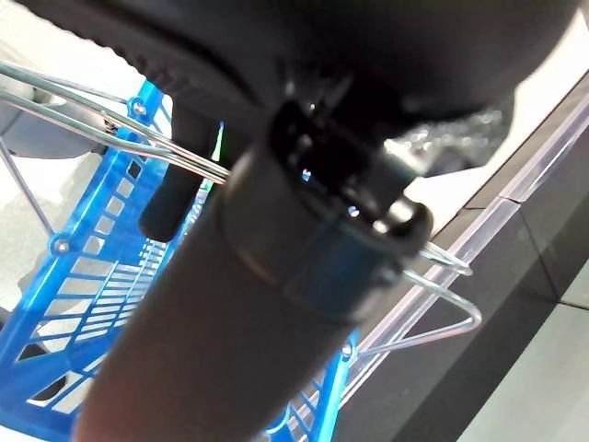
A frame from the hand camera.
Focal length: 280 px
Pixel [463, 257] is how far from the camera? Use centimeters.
54.5 cm, roughly.
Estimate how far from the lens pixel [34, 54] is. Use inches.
Somewhere near 16.0 in.
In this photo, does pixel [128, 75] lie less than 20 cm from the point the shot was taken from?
no
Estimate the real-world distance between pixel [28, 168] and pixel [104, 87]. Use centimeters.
Looks like 17.2 cm.
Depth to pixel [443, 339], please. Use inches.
The camera is 20.5 in from pixel [443, 339].
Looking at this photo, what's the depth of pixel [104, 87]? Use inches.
Somewhere near 17.5 in.
